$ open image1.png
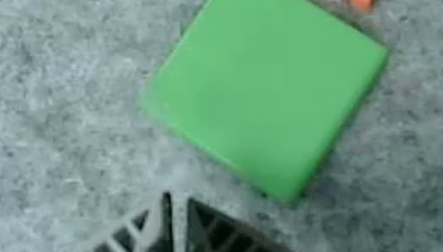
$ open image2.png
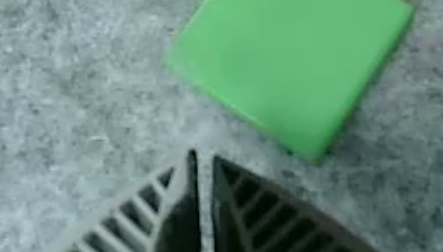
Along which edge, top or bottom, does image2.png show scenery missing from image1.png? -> bottom
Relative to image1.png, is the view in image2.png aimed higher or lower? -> lower
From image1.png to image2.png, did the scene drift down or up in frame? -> up
